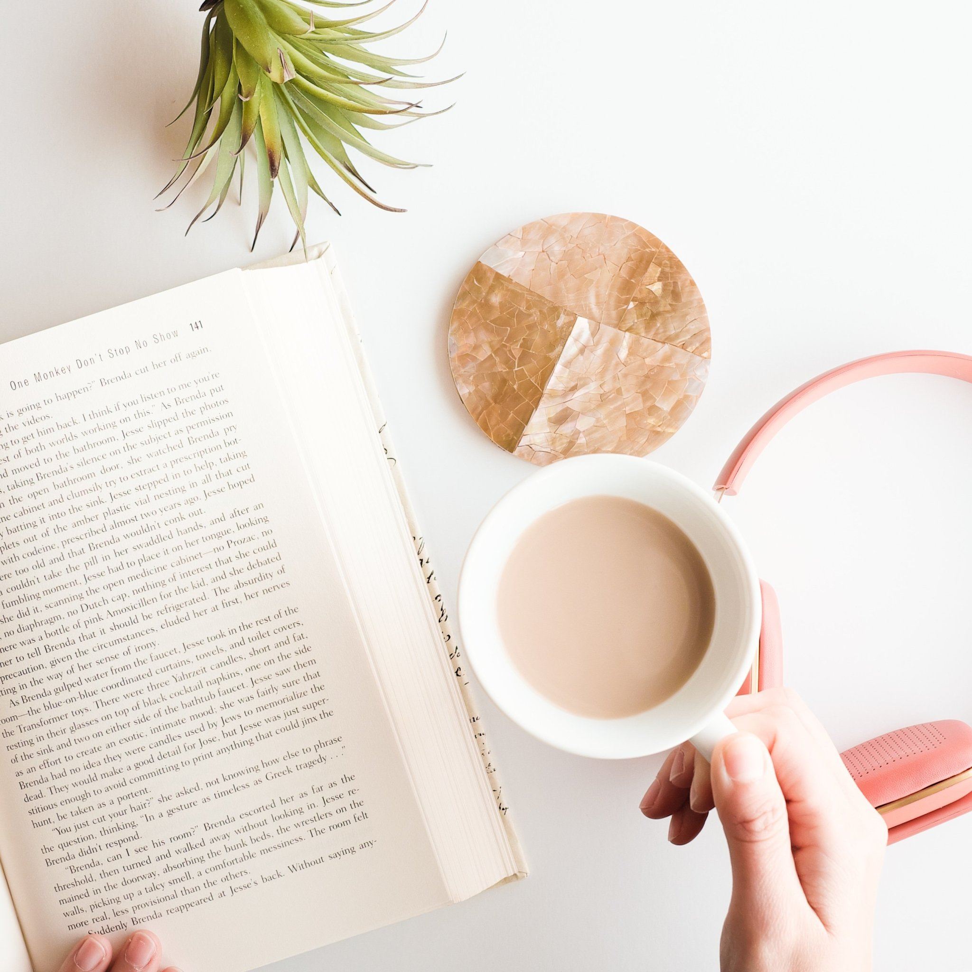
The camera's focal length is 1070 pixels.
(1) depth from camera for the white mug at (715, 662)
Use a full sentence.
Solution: The z-distance from the camera to the white mug at (715, 662) is 32 cm.
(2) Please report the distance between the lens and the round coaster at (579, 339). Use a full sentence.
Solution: The camera's distance to the round coaster at (579, 339) comes out to 40 cm.
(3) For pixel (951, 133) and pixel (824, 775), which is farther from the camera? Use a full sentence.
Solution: As for pixel (951, 133) and pixel (824, 775), the farther away is pixel (951, 133).
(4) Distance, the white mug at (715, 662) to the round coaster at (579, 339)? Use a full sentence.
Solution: distance from the white mug at (715, 662) to the round coaster at (579, 339) is roughly 14 cm
